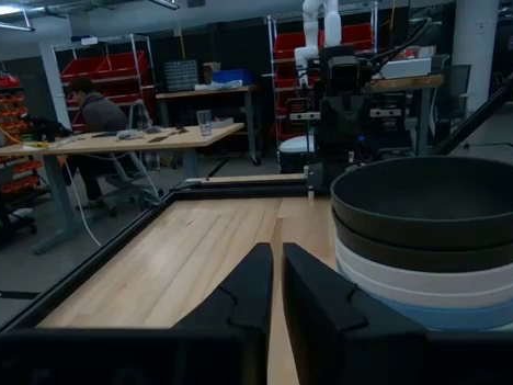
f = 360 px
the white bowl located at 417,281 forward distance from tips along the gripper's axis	125 mm
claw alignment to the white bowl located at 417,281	110 mm to the right / 87 mm down
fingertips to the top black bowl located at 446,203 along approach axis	218 mm
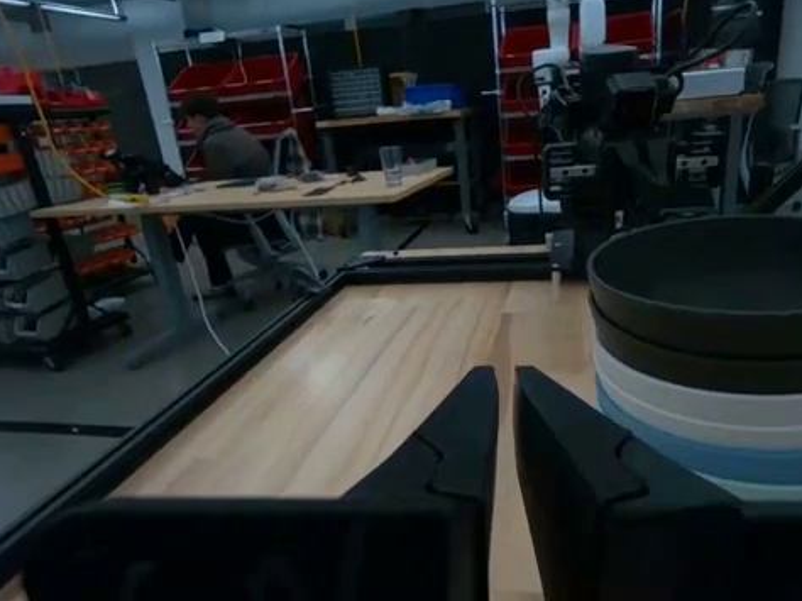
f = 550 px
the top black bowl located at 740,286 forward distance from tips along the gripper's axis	228 mm
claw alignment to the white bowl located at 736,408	115 mm to the right / 76 mm down
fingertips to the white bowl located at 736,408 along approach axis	123 mm
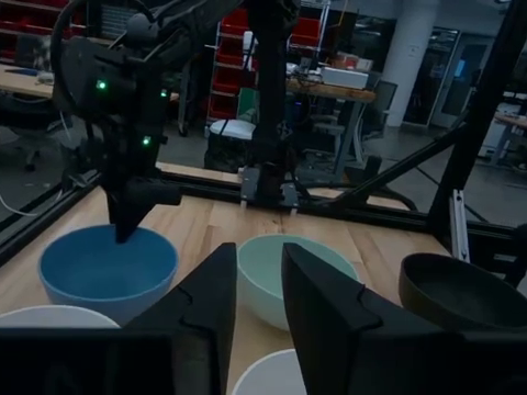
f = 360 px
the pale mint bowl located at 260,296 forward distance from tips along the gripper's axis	241 mm
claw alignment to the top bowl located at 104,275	178 mm to the left / 193 mm down
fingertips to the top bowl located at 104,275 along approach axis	303 mm
